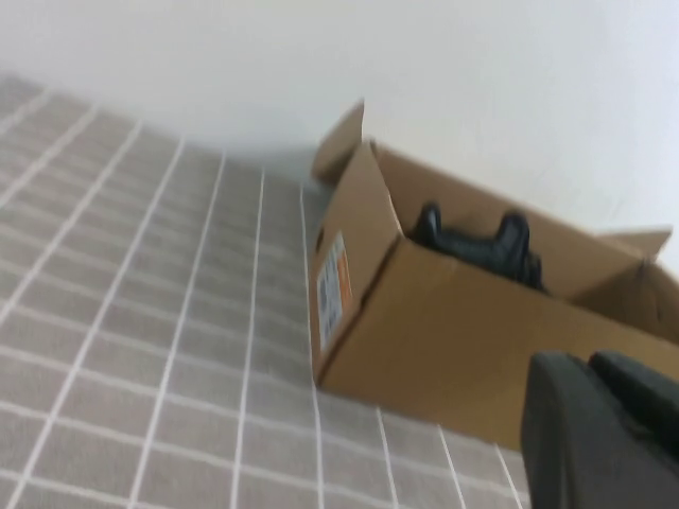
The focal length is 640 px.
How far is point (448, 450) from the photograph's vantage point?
0.44 metres

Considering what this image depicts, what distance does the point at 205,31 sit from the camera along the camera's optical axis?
70.0cm

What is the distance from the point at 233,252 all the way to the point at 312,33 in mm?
296

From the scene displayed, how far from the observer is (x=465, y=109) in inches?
30.31

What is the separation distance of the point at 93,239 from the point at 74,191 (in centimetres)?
7.4

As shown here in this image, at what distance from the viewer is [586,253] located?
24.96 inches

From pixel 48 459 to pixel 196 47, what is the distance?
0.52m

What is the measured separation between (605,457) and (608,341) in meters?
0.38

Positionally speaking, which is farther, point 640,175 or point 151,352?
point 640,175

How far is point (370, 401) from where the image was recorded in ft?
1.46

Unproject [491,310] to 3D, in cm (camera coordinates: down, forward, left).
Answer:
(2.6, 40.6, -9.8)

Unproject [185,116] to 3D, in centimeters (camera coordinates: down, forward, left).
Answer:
(-17.5, 74.2, 17.2)

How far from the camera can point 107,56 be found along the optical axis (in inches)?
27.71

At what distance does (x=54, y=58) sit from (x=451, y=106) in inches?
17.58

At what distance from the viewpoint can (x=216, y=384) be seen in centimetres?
39.8

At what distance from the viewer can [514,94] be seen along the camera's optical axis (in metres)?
0.77

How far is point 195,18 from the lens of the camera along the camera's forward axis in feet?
2.27

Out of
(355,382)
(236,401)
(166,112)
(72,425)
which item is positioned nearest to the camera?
(72,425)

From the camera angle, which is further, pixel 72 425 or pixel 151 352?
pixel 151 352

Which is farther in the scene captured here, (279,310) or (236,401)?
(279,310)

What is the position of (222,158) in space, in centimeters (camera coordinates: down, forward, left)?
(-12.8, 74.8, 13.1)

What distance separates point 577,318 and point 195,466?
249mm

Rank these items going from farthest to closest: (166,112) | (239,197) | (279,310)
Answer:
1. (166,112)
2. (239,197)
3. (279,310)
